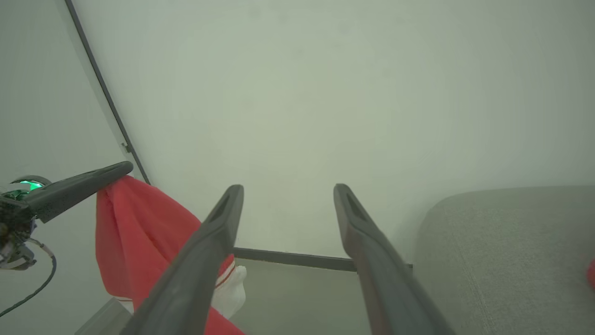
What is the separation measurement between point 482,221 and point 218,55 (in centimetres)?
64.8

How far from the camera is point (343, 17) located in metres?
0.43

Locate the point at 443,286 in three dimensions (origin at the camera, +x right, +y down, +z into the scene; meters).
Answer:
(0.216, 0.147, 0.324)

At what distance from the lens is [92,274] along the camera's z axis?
0.68 metres

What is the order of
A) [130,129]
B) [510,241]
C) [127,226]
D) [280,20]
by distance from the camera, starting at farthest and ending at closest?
[130,129] → [280,20] → [510,241] → [127,226]

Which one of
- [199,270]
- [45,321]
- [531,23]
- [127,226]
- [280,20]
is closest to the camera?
[199,270]

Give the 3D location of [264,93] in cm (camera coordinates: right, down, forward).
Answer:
(-7.7, -22.9, 56.3)

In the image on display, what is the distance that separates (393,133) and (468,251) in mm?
283

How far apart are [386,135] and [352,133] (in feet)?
0.25

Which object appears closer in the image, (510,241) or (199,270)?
(199,270)

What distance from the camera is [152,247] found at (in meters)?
0.22

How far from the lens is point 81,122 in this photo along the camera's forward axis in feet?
2.18

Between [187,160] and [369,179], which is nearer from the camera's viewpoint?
[369,179]

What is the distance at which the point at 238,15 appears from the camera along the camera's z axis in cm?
49.5

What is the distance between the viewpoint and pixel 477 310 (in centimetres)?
25.5

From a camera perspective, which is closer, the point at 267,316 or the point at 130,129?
the point at 267,316

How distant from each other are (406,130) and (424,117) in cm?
4.1

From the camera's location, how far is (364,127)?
0.52 m

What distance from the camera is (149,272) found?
0.679 ft

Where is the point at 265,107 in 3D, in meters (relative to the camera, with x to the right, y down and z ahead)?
(-0.078, -0.200, 0.579)

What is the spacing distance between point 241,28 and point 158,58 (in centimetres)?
27.7

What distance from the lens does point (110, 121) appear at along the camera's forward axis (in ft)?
2.44

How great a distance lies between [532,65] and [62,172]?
3.660 feet
